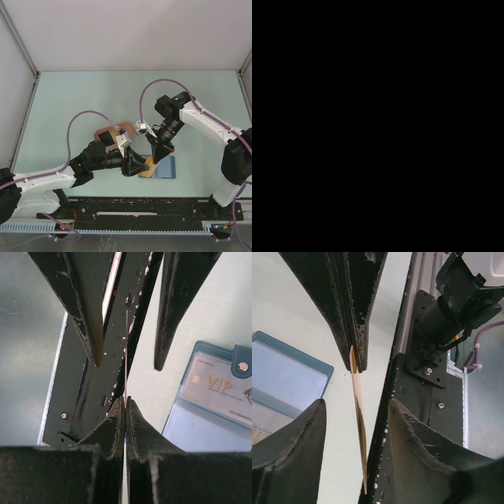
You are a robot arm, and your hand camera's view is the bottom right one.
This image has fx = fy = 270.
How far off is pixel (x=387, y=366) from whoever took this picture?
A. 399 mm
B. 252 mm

A.

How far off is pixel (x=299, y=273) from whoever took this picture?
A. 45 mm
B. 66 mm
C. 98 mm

C.

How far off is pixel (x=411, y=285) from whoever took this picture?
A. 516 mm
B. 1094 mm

A.

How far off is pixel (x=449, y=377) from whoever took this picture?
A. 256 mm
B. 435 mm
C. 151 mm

B.

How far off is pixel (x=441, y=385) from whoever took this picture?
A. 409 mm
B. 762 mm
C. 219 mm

A.

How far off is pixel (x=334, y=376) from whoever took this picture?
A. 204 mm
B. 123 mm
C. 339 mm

C.

